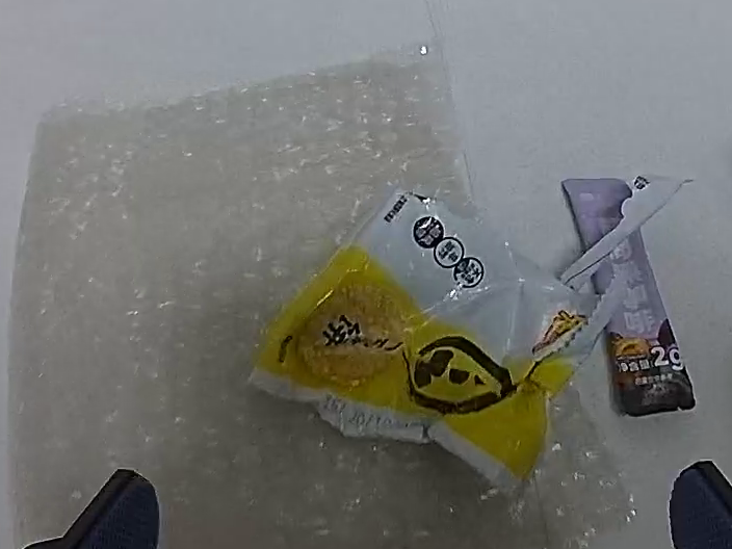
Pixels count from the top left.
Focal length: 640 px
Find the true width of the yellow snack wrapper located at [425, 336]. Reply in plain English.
7.7cm wide.
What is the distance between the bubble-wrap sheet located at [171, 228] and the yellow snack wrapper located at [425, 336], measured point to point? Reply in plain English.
Around 10.7cm.
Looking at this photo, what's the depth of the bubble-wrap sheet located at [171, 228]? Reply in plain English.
Looks like 22.5cm.
